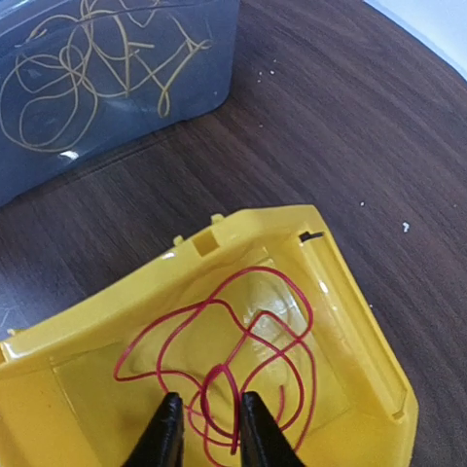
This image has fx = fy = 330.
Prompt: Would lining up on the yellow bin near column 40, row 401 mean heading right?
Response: No.

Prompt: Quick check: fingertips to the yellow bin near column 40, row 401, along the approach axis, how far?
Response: Roughly 29mm.

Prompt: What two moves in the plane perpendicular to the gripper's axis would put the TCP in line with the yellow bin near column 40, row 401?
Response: Left by 86mm, then down by 48mm.

